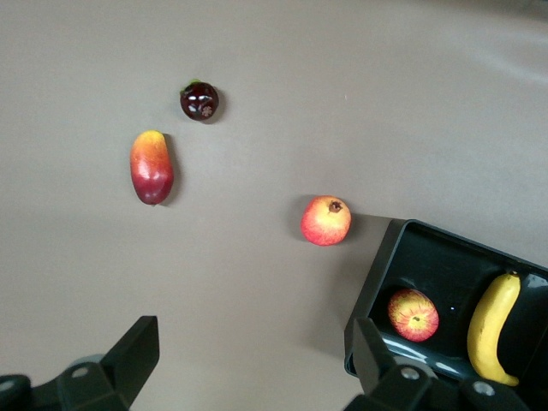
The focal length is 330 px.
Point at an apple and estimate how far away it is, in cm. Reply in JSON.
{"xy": [326, 217], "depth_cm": 48.9}
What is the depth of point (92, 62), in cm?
57.3
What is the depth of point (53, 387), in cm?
10.2
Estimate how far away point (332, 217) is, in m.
0.489
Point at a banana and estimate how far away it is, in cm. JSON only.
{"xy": [495, 304], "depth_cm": 50.9}
